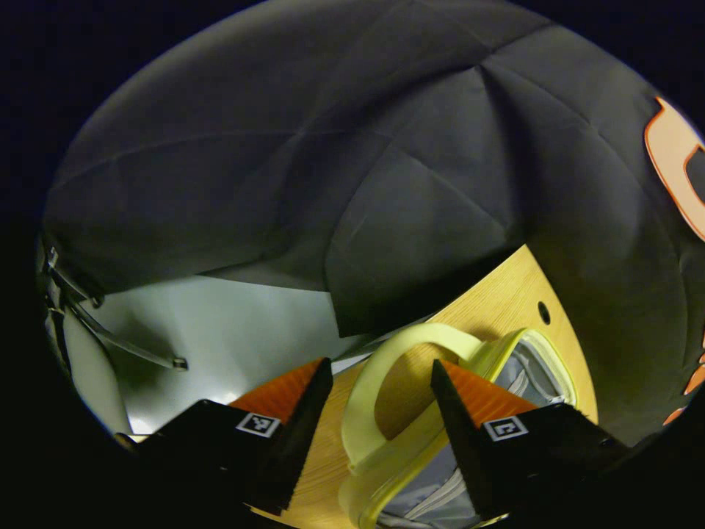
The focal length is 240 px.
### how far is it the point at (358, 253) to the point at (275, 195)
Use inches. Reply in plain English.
The distance separating the point at (358, 253) and the point at (275, 195) is roughly 13.4 inches.

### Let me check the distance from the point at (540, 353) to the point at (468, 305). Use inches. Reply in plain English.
The point at (540, 353) and the point at (468, 305) sit about 4.6 inches from each other.

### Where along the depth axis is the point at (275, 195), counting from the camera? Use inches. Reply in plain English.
The point at (275, 195) has a depth from the camera of 22.9 inches.

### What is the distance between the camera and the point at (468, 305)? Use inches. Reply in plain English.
The point at (468, 305) is at a depth of 10.3 inches.

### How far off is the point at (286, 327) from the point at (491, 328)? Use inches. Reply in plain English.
The real-world distance between the point at (491, 328) and the point at (286, 327) is approximately 33.5 inches.

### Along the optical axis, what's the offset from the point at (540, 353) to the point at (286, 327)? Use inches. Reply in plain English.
The depth gap between the point at (540, 353) and the farther point at (286, 327) is 29.7 inches.

